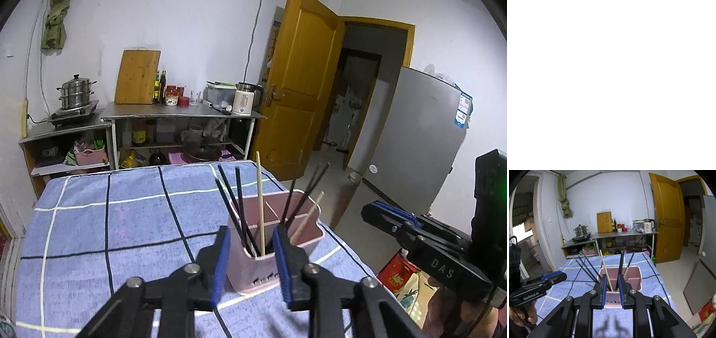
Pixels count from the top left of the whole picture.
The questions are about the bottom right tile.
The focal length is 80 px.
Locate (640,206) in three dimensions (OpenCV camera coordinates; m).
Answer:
(0.597, -1.054, 1.350)

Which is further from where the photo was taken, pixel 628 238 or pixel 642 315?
pixel 628 238

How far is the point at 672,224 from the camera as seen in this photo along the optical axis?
1.140 metres

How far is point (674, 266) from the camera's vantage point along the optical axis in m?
1.344

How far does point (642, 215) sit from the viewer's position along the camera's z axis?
56.44 inches

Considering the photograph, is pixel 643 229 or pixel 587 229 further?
pixel 587 229

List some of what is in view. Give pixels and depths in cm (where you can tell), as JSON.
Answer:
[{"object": "pink holder", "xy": [636, 273], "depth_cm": 29.1}, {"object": "chopsticks", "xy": [621, 268]}]

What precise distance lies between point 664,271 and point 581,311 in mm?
1631

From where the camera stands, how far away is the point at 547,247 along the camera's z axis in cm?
102.2

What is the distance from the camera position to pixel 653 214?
4.593 ft

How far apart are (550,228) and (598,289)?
1.513m

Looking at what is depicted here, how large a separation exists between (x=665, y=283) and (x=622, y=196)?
1.820 m

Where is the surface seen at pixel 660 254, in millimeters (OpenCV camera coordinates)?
(1030, -49, 1451)

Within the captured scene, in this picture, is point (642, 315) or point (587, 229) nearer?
point (642, 315)

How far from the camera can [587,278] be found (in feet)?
1.501

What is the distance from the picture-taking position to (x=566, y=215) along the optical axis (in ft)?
4.560

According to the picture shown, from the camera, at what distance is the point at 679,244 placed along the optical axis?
1327 millimetres

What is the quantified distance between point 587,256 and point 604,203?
1136mm
